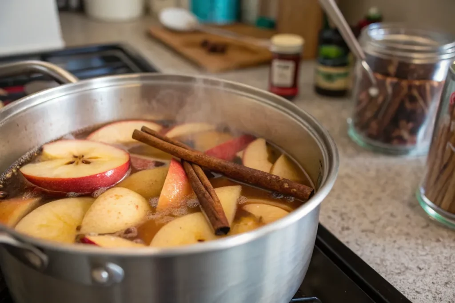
What's the span of the apple slice near 77,166 along its longest direction?
0.085 m

Measure the apple slice near 77,166 to the wooden cutting board near 217,60, straight line.
0.331 m

